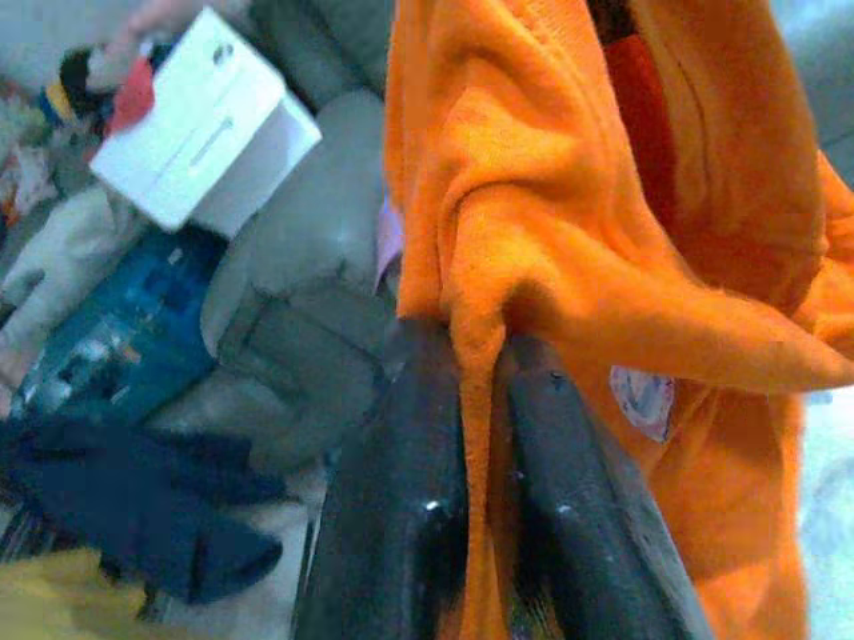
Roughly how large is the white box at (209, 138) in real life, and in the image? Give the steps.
Physical size ≈ 34.4 cm
Opposite edges: (149, 214), (270, 64)
Size in pixels = √((270 - 149)² + (214 - 64)²) = 193 px
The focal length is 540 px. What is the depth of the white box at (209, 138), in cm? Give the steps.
Depth = focal length · physical size / size in pixels = 540 · 34.4 / 193 = 96.2 cm
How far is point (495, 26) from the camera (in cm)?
9.1
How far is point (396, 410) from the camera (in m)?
0.07
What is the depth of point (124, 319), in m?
0.98
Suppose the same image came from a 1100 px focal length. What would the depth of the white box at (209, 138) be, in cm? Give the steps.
Depth = focal length · physical size / size in pixels = 1100 · 34.4 / 193 = 196.1 cm
